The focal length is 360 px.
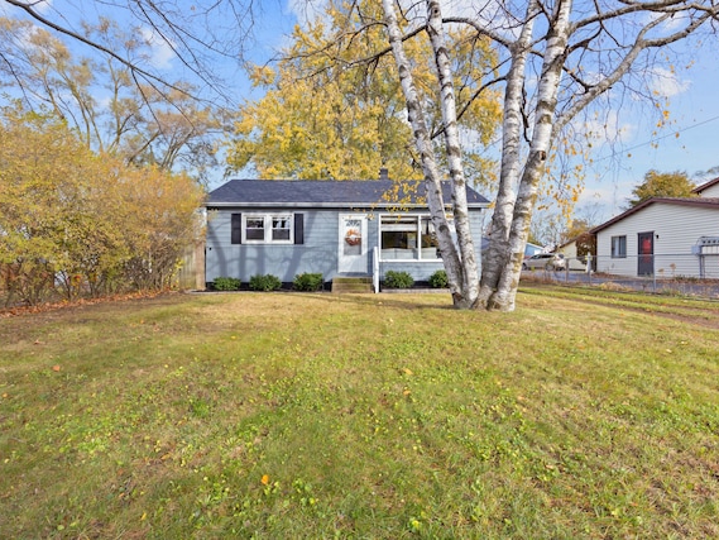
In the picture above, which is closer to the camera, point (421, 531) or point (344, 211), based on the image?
point (421, 531)

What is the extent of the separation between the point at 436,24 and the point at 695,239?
16693 millimetres

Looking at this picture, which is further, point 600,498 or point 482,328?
point 482,328

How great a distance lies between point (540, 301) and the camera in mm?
8212

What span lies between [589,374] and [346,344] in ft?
8.45

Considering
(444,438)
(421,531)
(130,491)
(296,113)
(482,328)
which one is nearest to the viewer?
(421,531)

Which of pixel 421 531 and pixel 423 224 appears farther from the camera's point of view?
pixel 423 224

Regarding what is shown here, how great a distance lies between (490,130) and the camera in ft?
64.5

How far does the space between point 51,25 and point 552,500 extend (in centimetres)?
555

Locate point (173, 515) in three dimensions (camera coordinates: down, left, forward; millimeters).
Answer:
(1278, 967, 1909)

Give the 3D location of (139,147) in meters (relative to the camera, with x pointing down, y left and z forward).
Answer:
(-8.24, 14.76, 24.61)

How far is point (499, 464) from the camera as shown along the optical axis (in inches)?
88.4

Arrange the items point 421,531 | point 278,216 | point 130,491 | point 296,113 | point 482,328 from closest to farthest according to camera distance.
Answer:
point 421,531, point 130,491, point 482,328, point 278,216, point 296,113

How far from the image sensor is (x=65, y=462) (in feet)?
7.71

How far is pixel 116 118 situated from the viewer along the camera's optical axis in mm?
22813

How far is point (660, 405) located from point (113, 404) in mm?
4472

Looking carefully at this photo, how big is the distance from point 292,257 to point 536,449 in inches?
415

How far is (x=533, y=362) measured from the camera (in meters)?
3.78

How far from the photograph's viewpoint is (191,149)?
866 inches

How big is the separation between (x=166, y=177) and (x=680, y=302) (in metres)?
13.3

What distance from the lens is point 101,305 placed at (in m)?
7.71

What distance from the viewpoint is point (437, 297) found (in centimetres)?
871

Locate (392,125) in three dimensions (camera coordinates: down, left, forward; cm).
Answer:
(-807, -185, 2037)
